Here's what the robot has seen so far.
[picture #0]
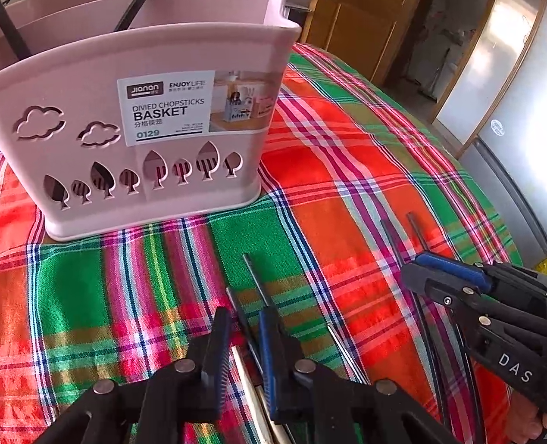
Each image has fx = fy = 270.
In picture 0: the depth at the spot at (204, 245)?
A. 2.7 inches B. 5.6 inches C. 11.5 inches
B. 5.6 inches
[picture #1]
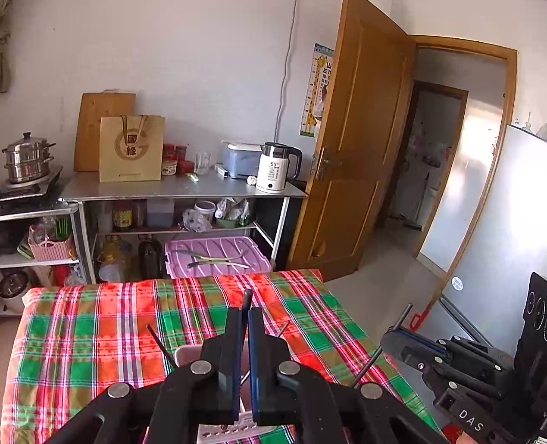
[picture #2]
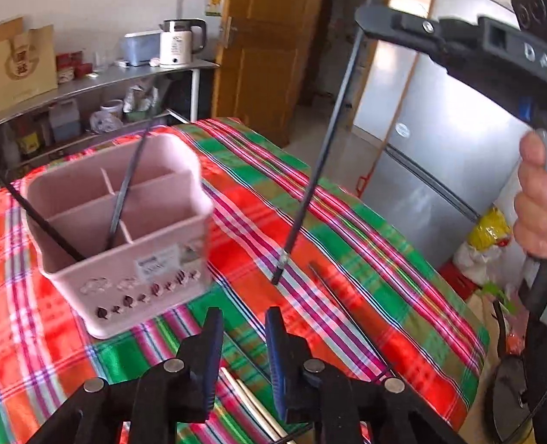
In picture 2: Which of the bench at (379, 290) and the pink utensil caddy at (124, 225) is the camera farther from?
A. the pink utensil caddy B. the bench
B. the bench
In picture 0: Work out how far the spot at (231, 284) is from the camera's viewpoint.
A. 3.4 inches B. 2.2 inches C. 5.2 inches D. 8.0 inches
C. 5.2 inches
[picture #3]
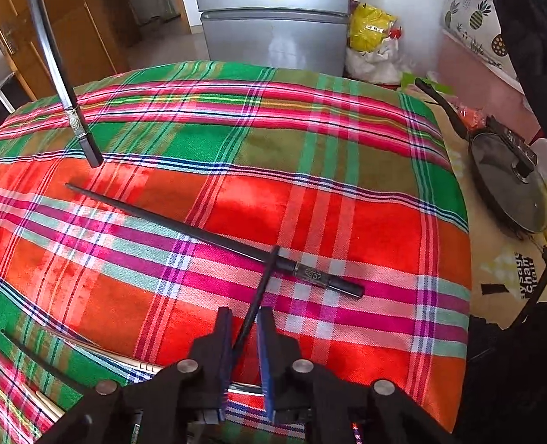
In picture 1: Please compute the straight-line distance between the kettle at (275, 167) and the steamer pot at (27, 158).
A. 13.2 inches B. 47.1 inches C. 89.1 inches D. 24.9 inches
B. 47.1 inches
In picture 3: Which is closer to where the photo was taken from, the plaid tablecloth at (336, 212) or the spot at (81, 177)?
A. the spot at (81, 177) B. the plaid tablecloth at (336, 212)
B. the plaid tablecloth at (336, 212)
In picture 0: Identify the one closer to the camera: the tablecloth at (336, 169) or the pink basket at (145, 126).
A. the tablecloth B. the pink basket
B. the pink basket
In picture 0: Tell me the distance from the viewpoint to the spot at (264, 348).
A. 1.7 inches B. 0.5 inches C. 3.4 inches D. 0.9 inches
C. 3.4 inches
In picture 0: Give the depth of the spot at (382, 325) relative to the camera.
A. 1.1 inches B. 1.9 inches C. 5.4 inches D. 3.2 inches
C. 5.4 inches
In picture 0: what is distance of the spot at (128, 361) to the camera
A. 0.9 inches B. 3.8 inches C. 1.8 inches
B. 3.8 inches
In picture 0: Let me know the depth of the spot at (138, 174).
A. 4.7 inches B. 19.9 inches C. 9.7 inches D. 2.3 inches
A. 4.7 inches
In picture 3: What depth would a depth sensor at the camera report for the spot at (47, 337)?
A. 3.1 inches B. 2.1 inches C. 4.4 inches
C. 4.4 inches
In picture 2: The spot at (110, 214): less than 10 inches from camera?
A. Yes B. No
A. Yes
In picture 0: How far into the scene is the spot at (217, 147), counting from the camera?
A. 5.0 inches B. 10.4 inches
A. 5.0 inches
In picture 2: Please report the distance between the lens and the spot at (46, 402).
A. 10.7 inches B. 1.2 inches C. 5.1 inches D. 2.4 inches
C. 5.1 inches
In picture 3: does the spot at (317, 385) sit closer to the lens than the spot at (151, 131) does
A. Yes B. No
A. Yes
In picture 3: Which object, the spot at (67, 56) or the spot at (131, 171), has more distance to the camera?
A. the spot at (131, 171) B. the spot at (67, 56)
B. the spot at (67, 56)
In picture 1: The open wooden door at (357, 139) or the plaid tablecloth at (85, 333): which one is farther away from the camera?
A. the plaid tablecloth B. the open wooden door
B. the open wooden door
